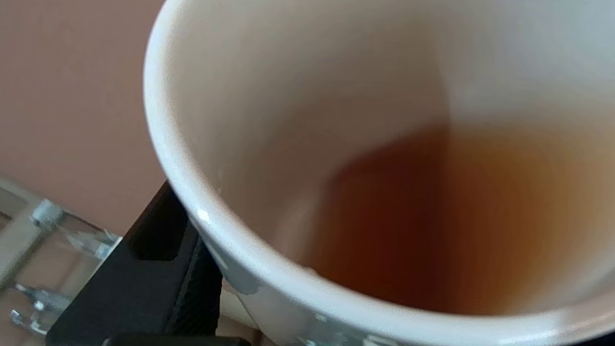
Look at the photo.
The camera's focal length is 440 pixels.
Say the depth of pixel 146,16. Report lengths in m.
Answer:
around 0.247 metres
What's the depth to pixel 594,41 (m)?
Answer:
around 0.083 metres
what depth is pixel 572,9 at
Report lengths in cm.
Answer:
around 8.4 centimetres
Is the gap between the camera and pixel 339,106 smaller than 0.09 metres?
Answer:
nope
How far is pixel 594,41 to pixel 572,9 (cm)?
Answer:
around 0.8 centimetres
